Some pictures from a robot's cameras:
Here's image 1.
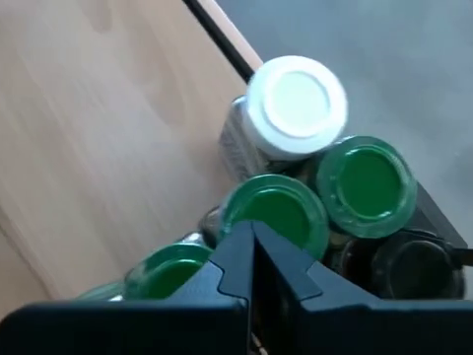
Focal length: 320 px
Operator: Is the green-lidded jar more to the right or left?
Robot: right
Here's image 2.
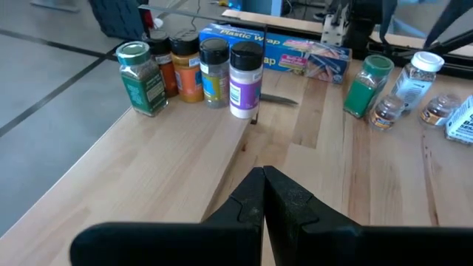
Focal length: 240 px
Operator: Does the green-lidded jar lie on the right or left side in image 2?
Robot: left
